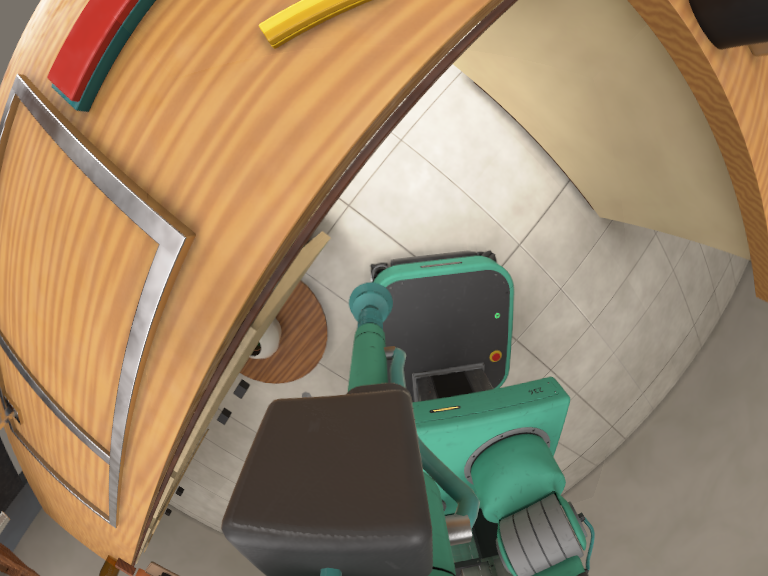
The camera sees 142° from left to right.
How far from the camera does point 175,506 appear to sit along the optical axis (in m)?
1.848

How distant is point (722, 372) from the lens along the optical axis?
1213mm

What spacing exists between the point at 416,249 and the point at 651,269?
1.354 meters

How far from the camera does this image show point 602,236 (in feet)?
3.937

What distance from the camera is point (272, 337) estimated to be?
115.8 cm

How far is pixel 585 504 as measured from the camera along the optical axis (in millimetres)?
1630

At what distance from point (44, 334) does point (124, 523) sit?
0.653 meters

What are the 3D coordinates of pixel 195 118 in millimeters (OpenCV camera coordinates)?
(-168, -151, 211)

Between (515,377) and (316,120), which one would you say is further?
(515,377)

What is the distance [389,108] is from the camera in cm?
24.0

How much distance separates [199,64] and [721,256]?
2789mm

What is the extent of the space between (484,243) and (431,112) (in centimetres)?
56.0

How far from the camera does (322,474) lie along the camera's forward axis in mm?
42

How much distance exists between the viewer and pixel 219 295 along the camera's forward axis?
26.5 cm

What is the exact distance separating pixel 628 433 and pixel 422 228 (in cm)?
227.5

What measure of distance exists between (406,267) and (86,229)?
0.885 meters

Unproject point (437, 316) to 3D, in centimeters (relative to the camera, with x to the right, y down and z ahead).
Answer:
(17.7, 9.4, 101.0)

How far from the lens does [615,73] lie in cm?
42.6

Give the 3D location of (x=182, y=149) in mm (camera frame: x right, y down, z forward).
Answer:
(-182, -125, 219)

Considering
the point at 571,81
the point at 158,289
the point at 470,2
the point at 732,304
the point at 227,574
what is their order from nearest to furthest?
the point at 470,2
the point at 158,289
the point at 571,81
the point at 732,304
the point at 227,574

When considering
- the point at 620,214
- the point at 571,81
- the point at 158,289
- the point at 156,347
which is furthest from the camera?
the point at 620,214

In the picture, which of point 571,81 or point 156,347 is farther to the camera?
point 571,81

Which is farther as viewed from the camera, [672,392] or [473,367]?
[672,392]
